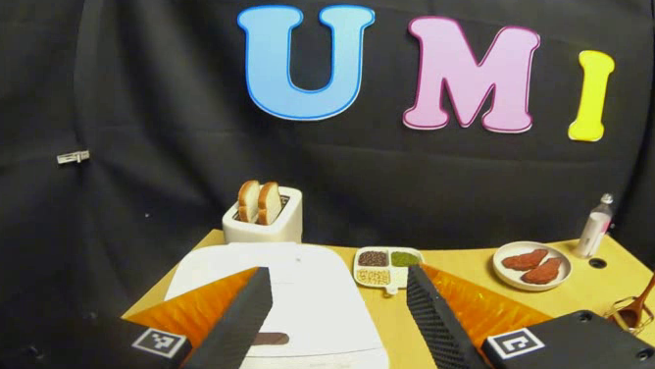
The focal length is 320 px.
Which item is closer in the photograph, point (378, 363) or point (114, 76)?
point (378, 363)

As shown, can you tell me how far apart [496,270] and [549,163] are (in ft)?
1.260

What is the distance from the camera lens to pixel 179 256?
938mm

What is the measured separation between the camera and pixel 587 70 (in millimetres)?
597

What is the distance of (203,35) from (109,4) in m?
0.361

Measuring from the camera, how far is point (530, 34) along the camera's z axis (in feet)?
1.910

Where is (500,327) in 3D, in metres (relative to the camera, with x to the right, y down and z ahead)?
(0.060, 0.062, 0.090)

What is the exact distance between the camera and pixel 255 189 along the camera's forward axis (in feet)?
2.132

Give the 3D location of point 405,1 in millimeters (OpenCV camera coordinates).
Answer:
(185, -474, 595)

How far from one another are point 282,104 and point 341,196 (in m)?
0.308

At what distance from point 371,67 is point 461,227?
0.551m

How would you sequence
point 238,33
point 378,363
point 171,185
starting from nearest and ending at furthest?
point 378,363 < point 238,33 < point 171,185

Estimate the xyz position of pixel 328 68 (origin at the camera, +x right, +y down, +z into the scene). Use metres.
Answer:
(0.003, -0.307, 0.686)

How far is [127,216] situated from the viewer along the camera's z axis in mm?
842

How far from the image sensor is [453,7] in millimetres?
585

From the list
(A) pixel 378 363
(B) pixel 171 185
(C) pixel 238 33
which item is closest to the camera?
(A) pixel 378 363

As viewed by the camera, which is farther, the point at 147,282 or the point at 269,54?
the point at 147,282

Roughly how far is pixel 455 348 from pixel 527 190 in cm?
85.2

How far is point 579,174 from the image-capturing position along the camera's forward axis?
0.727 meters

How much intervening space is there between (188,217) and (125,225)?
0.227 meters

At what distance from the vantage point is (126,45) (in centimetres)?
67.5

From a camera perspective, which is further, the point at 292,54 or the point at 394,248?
the point at 394,248

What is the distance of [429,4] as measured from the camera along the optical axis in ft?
1.938
